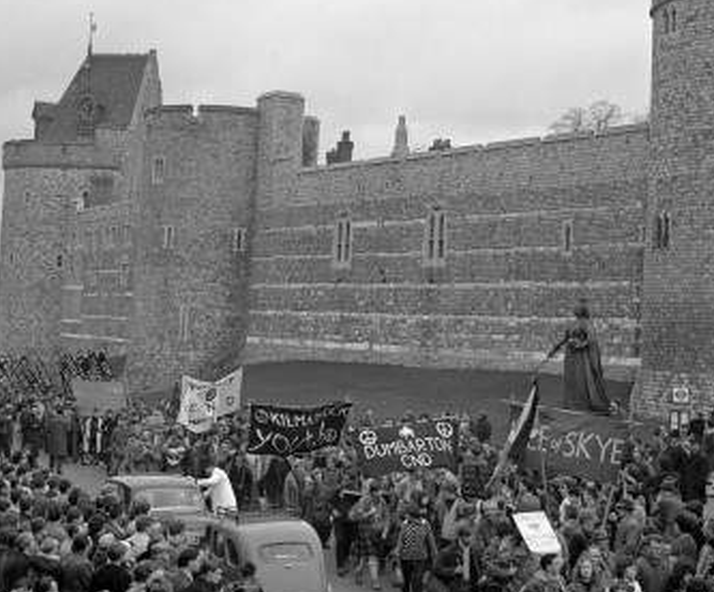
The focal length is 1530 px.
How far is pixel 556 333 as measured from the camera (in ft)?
134

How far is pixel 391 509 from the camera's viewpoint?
1943cm

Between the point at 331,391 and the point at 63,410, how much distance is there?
13426mm

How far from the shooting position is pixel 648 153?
3629 cm

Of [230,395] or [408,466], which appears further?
[230,395]

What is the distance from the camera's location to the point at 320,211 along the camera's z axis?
173ft

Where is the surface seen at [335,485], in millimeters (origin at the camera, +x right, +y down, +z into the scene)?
(-302, 2601, 21328)

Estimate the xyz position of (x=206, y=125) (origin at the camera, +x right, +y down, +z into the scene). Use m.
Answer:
(-5.49, -6.23, 55.68)

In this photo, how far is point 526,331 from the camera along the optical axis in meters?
42.4

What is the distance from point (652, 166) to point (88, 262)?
44.5m

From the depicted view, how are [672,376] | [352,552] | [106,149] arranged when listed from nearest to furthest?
[352,552] < [672,376] < [106,149]

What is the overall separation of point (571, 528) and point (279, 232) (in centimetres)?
3999

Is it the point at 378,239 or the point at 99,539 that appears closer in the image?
the point at 99,539

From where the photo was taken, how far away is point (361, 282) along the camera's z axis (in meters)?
50.1

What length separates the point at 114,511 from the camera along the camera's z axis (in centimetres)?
1538

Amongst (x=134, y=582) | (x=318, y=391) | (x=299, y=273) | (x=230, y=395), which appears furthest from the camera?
(x=299, y=273)

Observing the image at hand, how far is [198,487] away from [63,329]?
58.9m

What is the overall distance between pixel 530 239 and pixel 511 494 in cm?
2450

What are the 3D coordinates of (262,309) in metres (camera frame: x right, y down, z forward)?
(-3.43, 0.50, 55.73)

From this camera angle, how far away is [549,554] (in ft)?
46.8

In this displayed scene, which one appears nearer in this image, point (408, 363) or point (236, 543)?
point (236, 543)

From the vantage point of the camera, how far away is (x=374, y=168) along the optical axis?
5021 centimetres

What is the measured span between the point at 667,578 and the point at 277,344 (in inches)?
1629
